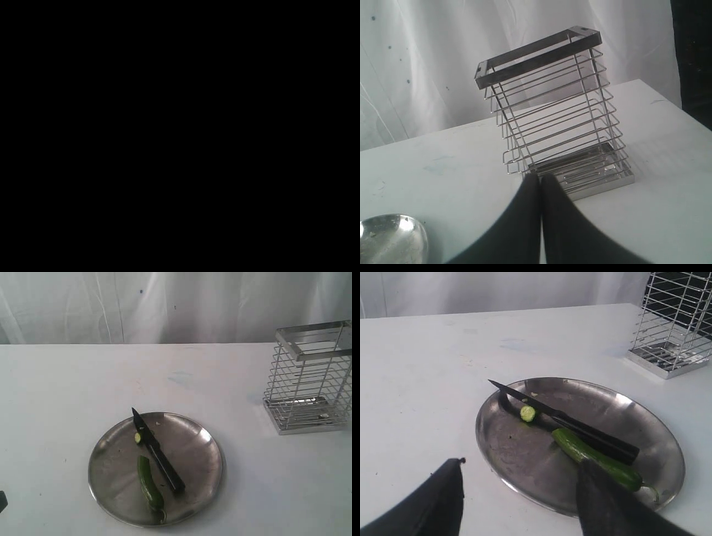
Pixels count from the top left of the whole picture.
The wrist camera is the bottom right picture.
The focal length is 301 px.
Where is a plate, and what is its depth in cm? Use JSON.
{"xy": [653, 431], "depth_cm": 38.6}
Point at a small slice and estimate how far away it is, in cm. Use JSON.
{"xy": [527, 413], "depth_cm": 39.4}
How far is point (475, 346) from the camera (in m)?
0.600
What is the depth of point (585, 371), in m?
0.549
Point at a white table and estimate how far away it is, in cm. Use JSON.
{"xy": [401, 388], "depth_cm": 43.9}
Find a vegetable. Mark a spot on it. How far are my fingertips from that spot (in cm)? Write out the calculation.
Where the fingertips would meet: at (521, 479), depth ~ 12.0 cm
Vegetable: at (570, 443), depth ~ 34.1 cm
Ahead = object depth - fingertip depth = 34.1 - 12.0 = 22.1 cm
Right of the fingertips ~ 5.9 cm
Down from the fingertips ~ 1.7 cm
Straight-line distance = sqrt(ahead**2 + right**2 + down**2) = sqrt(22.1**2 + 5.9**2 + 1.7**2) = 22.9 cm
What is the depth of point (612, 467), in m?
0.310
